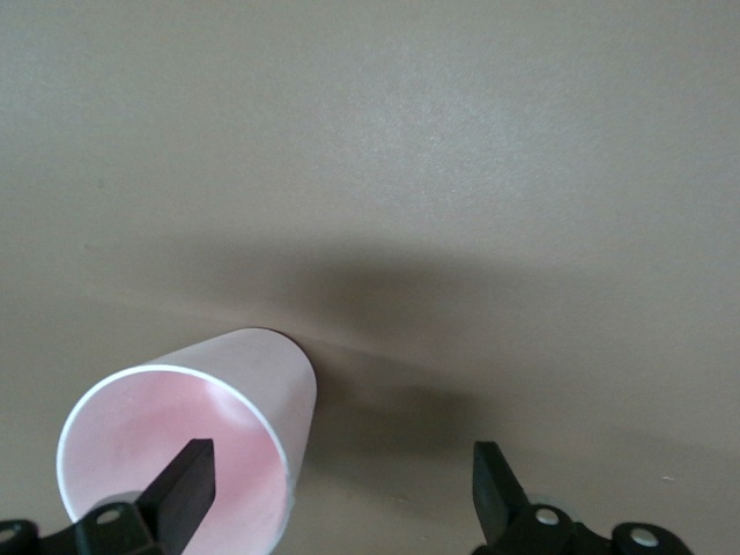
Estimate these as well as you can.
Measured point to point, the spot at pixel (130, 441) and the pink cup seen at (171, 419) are 25 millimetres apart.
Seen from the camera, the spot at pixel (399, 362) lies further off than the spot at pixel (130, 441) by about 44 millimetres.
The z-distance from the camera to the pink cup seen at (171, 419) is 194 millimetres.
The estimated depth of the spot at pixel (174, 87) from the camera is 200 millimetres.
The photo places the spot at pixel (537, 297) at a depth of 203 millimetres.
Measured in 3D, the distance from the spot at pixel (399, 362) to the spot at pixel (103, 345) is 149 millimetres.
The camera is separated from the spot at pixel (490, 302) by 205 millimetres.
